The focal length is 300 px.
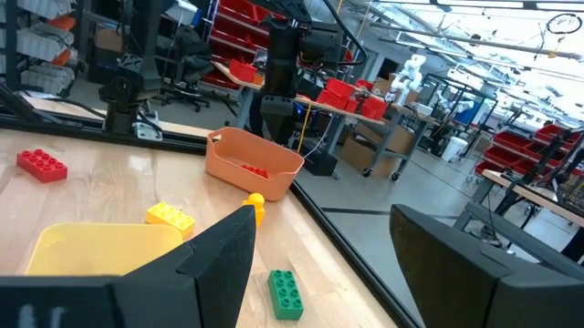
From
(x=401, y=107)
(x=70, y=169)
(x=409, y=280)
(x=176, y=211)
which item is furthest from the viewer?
(x=401, y=107)

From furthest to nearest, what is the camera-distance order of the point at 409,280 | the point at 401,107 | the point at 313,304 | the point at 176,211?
the point at 401,107
the point at 176,211
the point at 313,304
the point at 409,280

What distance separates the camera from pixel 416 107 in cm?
351.1

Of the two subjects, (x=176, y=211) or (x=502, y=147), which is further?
(x=502, y=147)

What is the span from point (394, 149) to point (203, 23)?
2825 millimetres

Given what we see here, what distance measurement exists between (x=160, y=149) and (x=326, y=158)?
8.664ft

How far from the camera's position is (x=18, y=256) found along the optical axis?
0.307m

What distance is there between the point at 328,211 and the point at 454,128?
3623mm

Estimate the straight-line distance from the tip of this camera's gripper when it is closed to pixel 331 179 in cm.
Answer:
315.7

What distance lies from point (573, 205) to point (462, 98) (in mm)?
3437

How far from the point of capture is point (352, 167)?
3.888 meters

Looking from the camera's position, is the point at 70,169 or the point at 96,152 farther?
the point at 96,152

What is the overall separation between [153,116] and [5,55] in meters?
2.171

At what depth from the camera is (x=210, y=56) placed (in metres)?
3.650

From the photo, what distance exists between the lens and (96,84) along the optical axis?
3.317 metres

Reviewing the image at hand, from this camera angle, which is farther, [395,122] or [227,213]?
[395,122]

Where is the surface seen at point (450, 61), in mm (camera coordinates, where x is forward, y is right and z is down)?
(4972, 2680, -1783)

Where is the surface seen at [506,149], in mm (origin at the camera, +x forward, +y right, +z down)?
(4854, 3565, -268)

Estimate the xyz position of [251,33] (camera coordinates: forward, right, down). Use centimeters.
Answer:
(365.0, -52.0, -165.6)

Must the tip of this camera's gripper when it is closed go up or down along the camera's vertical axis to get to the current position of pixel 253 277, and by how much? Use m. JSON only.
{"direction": "down", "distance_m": 0.134}

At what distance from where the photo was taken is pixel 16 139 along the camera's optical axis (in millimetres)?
488

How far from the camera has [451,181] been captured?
4.755 meters

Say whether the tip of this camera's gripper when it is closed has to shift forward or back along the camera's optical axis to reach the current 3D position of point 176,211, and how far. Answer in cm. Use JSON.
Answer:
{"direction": "forward", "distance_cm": 32.5}

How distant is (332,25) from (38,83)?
281.8 centimetres

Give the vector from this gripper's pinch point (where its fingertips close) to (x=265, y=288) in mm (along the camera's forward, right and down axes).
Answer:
(282, -48, 145)

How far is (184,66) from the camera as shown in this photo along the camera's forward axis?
3.655 meters

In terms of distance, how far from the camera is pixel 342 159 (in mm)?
3990
